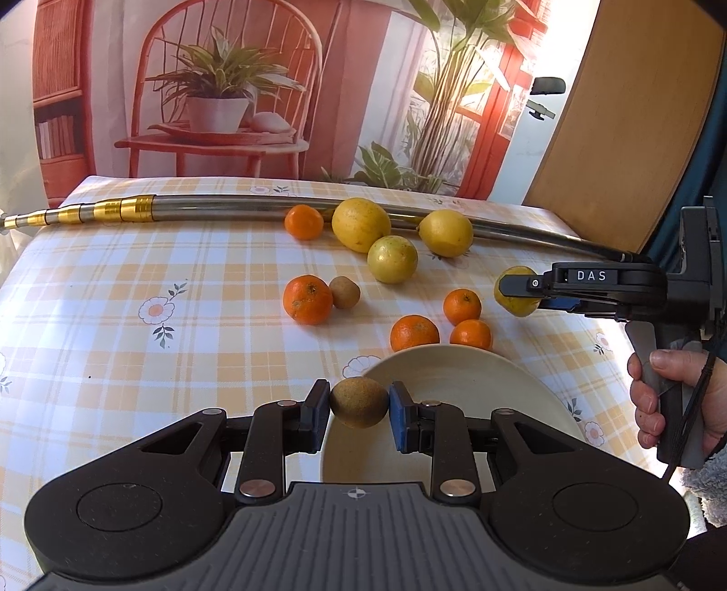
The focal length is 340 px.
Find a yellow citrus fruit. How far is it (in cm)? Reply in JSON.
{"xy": [359, 222], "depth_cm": 32.0}
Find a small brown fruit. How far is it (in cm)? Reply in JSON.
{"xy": [346, 294], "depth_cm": 27.8}
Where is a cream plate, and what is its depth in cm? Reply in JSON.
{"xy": [470, 378], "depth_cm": 24.5}
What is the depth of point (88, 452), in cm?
14.6
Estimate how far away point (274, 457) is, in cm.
7.2
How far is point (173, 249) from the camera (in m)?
0.295
